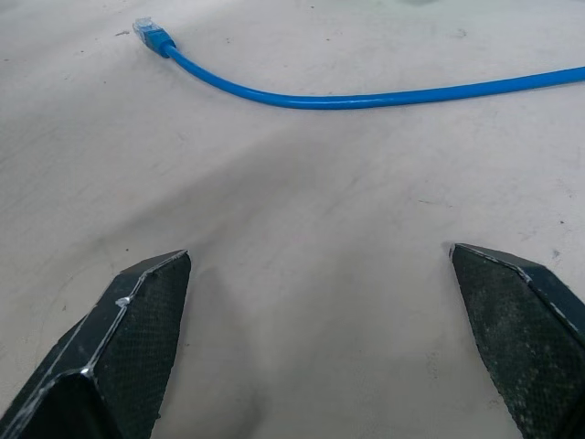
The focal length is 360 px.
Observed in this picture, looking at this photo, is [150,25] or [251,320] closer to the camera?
[251,320]

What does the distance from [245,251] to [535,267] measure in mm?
74

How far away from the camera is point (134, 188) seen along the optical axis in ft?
0.430

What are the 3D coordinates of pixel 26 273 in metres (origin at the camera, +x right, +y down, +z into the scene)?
(-0.082, 0.017, 0.111)

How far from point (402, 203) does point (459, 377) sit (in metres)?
0.053

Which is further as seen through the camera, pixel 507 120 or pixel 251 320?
pixel 507 120

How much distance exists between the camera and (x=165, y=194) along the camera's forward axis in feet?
0.419

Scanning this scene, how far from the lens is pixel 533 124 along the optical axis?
0.134m

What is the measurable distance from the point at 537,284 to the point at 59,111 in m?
0.194

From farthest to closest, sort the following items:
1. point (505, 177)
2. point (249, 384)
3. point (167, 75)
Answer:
1. point (167, 75)
2. point (505, 177)
3. point (249, 384)

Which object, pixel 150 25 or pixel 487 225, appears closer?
pixel 487 225

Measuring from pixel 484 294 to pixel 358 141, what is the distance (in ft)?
0.238

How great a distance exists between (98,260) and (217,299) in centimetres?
4.2

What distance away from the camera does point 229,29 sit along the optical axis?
0.199m

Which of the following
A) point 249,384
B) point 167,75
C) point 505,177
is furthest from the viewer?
point 167,75

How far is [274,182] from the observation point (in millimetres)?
126

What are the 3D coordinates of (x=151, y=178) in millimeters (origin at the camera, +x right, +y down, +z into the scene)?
(-51, -15, 133)

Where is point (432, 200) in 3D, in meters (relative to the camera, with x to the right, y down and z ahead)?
(0.047, -0.006, 0.117)

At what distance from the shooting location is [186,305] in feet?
0.334

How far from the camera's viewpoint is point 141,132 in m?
0.151

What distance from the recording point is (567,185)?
0.117 m

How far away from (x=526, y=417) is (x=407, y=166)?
81 millimetres

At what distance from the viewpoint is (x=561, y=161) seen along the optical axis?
0.123 meters
